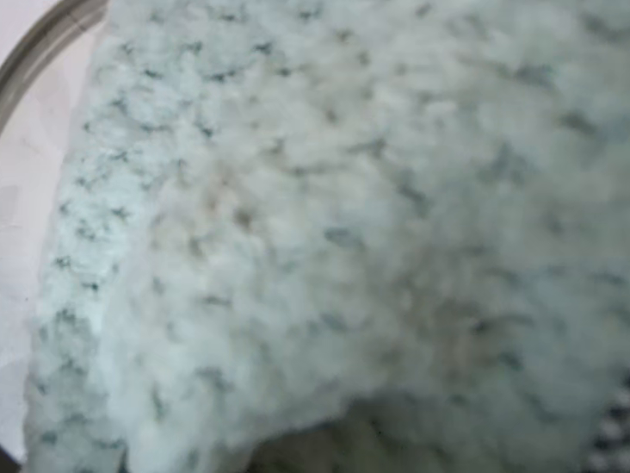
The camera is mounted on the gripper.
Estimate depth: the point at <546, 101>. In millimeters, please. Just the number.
75
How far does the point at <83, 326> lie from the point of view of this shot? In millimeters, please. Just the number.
105
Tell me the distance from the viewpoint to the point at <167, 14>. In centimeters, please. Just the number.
9
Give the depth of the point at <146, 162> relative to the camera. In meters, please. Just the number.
0.10
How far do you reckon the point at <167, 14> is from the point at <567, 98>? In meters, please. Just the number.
0.06
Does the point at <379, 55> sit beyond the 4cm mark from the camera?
yes
